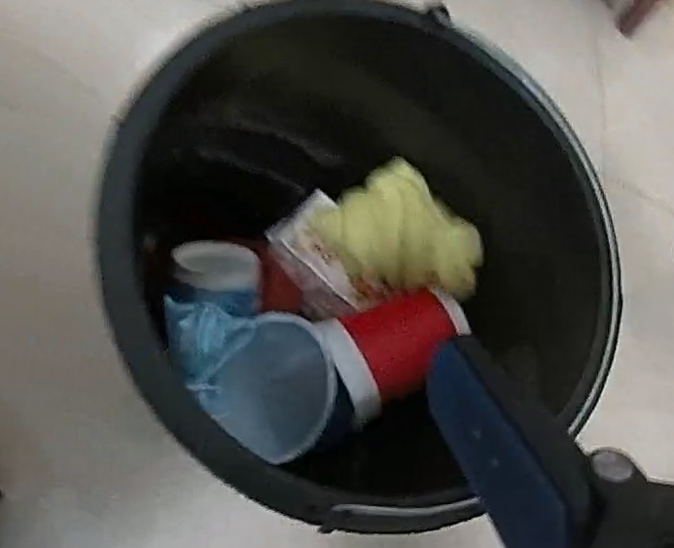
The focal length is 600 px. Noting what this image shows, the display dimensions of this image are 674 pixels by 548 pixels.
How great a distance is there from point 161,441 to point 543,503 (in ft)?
1.262

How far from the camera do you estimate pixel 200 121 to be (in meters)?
0.289

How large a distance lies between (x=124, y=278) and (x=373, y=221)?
0.187 meters

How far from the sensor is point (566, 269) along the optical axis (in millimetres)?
297

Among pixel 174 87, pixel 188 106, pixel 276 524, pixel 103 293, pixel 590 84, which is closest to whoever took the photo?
pixel 103 293

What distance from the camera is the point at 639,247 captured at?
63.7cm

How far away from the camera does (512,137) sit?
31.9cm

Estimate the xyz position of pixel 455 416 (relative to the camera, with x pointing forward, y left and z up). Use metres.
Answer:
(0.109, -0.023, -0.027)

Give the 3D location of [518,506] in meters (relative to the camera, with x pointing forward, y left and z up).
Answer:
(0.087, -0.031, -0.037)

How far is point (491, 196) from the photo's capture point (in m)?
0.349

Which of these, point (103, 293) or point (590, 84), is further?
point (590, 84)

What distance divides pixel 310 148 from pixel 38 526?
0.333m

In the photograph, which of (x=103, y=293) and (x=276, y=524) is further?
(x=276, y=524)

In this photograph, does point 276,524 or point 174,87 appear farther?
point 276,524

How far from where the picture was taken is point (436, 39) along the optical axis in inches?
11.68

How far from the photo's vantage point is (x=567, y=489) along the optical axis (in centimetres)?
7.9

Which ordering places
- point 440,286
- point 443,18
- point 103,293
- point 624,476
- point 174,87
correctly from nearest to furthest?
point 624,476, point 103,293, point 174,87, point 443,18, point 440,286

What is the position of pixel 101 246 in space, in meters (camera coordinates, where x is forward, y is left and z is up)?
(0.213, 0.089, 0.009)

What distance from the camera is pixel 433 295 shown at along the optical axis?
358 mm

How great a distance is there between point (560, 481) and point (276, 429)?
0.844ft

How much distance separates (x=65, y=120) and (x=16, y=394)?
245mm

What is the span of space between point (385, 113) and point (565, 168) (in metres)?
0.118

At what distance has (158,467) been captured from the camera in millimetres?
413
